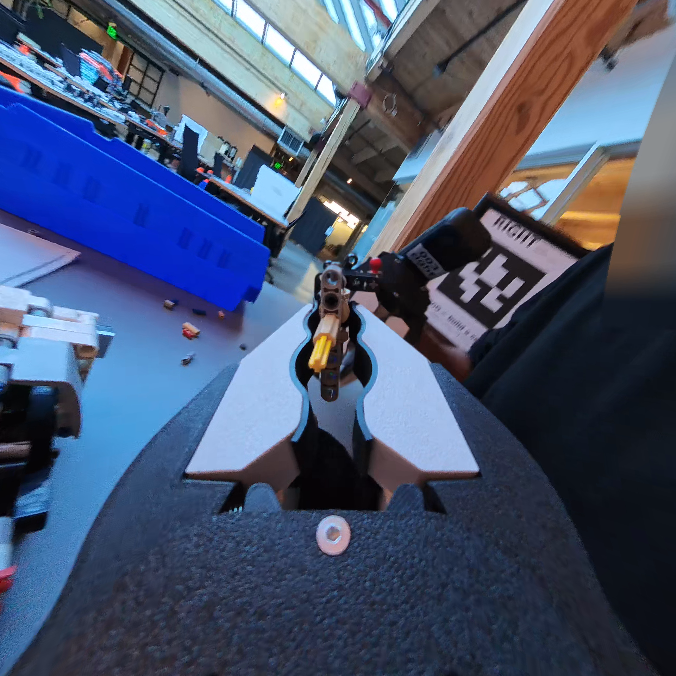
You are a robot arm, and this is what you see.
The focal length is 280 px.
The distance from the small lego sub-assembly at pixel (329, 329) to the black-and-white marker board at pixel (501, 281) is 605 millimetres.
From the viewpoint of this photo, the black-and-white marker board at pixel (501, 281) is 595 millimetres away.
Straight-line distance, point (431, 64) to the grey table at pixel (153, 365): 5237 millimetres.
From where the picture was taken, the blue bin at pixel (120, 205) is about 301 millimetres away.
